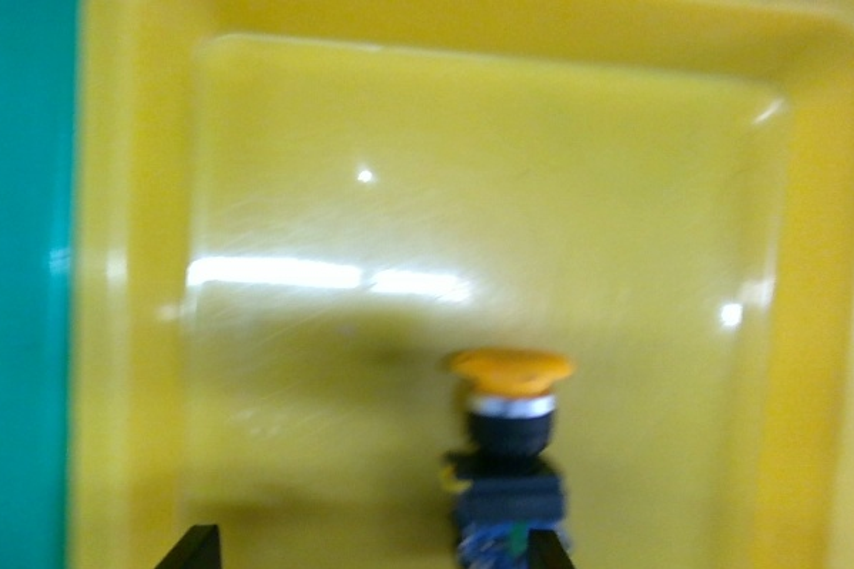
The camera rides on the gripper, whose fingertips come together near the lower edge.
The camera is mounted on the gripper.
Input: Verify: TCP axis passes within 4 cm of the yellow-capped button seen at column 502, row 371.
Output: nope
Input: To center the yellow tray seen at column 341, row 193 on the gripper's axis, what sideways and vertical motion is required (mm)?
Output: left 15 mm, up 109 mm
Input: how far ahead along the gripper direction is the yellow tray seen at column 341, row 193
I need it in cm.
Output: 4.3 cm
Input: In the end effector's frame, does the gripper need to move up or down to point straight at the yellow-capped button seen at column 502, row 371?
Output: up
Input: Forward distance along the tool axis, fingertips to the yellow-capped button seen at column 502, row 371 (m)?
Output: 0.025 m
